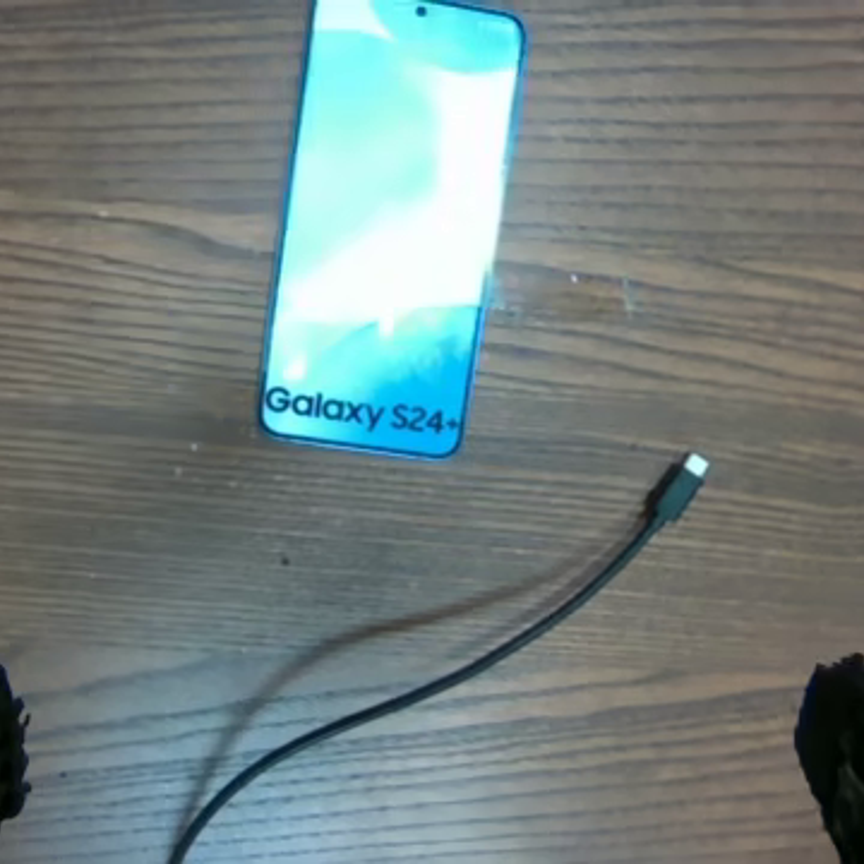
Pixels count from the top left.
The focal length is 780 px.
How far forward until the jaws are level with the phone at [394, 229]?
About 0.207 m
